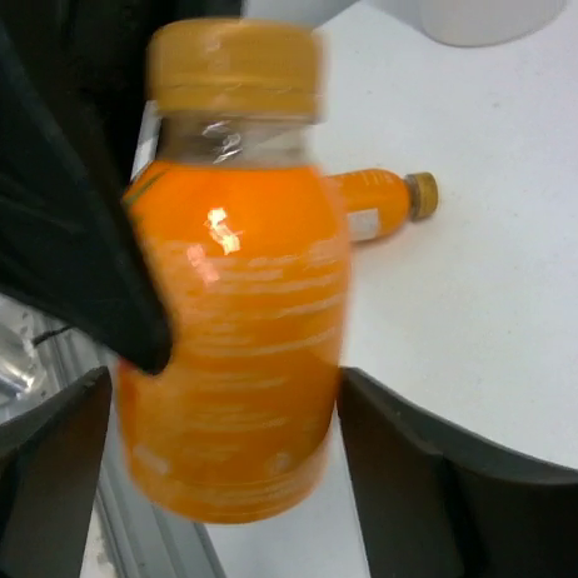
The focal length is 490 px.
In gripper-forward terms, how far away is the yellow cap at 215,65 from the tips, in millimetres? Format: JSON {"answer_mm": 34}
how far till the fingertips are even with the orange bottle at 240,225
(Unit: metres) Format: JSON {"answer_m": 0.008}
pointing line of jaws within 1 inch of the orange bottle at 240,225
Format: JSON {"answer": false}
